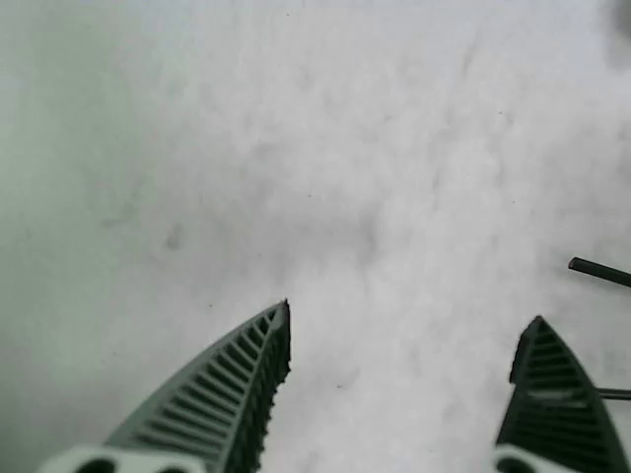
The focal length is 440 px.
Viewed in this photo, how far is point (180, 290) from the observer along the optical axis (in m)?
0.184

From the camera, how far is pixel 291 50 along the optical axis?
0.621 feet

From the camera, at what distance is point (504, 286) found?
18.0 centimetres

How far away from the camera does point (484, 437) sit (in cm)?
17.6

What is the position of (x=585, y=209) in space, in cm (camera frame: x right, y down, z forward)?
(10.9, -1.1, 18.0)

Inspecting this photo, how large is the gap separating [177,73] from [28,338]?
12.7 centimetres

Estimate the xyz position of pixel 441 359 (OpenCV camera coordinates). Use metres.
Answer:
(0.050, 0.049, 0.179)

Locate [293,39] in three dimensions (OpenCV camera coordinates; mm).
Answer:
(-9, -84, 189)

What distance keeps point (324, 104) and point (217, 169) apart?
0.173ft

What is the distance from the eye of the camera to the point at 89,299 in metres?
0.185

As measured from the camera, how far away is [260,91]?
0.189 m

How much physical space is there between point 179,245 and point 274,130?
0.062 meters

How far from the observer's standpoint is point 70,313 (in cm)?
18.4

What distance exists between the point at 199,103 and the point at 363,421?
147 millimetres

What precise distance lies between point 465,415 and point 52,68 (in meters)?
0.225

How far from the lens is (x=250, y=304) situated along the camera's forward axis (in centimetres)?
18.2

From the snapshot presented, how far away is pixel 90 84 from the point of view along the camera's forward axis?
0.628 ft

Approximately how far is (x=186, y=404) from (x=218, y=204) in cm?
11.0
